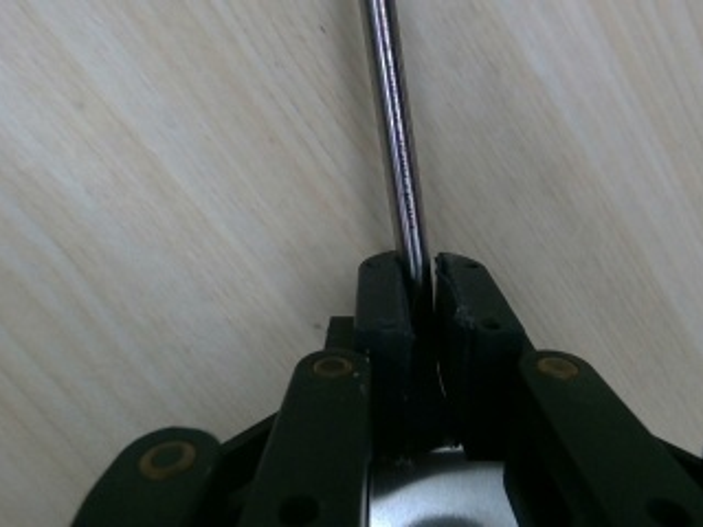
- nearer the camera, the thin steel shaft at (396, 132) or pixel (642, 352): thin steel shaft at (396, 132)
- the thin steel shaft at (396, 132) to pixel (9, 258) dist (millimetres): 89
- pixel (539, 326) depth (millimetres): 124
